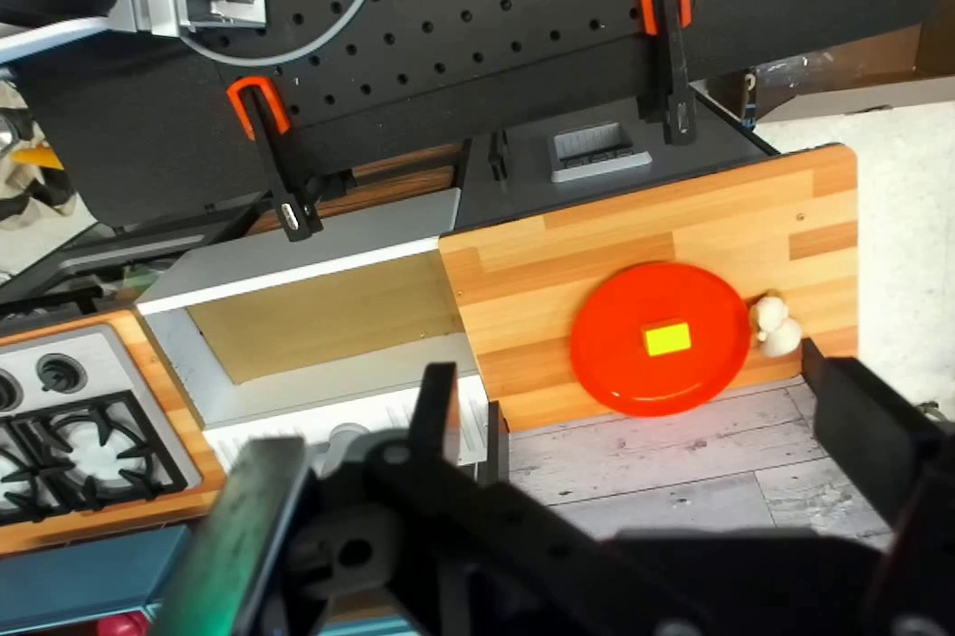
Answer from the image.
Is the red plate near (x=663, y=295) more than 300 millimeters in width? No.
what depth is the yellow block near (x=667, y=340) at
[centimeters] Around 68.9 centimeters.
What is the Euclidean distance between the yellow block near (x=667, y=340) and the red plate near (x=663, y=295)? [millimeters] Around 51 millimeters.
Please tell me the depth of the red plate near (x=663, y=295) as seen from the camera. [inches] Around 26.4 inches.
